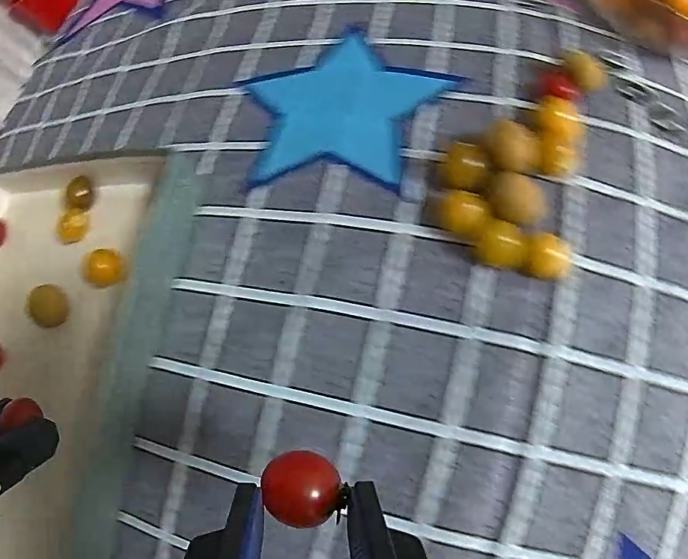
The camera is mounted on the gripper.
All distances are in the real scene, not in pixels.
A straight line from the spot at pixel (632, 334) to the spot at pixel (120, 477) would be 0.26 metres long.
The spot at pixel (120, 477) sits 0.20 metres from the camera.
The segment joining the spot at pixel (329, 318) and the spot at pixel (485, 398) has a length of 0.08 metres.
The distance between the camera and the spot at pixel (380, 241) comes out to 0.22 metres.
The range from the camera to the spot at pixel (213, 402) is 0.21 metres.
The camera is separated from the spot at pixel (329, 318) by 0.21 metres.
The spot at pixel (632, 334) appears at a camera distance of 0.18 metres.
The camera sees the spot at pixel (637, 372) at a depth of 0.17 metres.
